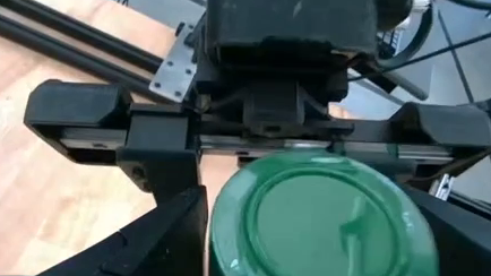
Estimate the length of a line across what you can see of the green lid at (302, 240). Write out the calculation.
Real size: about 4.4 cm
Endpoints: (212, 240), (433, 240)
Apparent size = 433 - 212 = 221 px
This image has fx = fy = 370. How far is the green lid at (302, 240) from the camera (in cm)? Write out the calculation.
Distance = focal length * real size / apparent size = 370 * 4.4 / 221 = 7.4 cm
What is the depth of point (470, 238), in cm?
7.0
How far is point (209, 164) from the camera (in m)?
0.500
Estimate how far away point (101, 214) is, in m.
0.400
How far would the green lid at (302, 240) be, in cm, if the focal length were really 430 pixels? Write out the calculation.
Distance = focal length * real size / apparent size = 430 * 4.4 / 221 = 8.6 cm
